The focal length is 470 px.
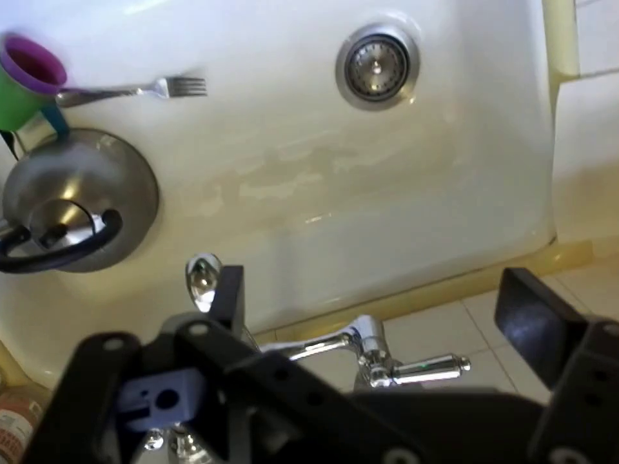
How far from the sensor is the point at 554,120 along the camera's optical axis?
51.2 centimetres

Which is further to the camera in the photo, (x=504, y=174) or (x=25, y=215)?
(x=504, y=174)

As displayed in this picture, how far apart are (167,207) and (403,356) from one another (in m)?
0.398

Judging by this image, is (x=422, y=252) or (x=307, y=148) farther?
(x=307, y=148)

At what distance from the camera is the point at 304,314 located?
619 millimetres

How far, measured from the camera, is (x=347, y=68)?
2.091 feet

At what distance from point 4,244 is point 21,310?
14.7cm

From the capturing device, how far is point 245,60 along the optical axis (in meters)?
0.619

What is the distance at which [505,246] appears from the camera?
59.3cm

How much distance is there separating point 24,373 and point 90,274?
16.9 cm

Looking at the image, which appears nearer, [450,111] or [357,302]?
[357,302]

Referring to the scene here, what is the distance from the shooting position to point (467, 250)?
604 millimetres

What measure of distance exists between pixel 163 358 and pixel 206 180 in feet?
1.952

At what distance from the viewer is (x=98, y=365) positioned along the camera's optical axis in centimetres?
9.7

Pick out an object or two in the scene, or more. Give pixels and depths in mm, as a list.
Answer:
- fork (180, 87): 623 mm
- green-purple cup (15, 84): 544 mm

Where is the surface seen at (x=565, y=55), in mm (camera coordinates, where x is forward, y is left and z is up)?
(484, -251, 174)

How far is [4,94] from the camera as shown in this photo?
55.5 centimetres

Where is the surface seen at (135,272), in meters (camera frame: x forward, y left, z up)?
(0.737, 0.277, -0.064)
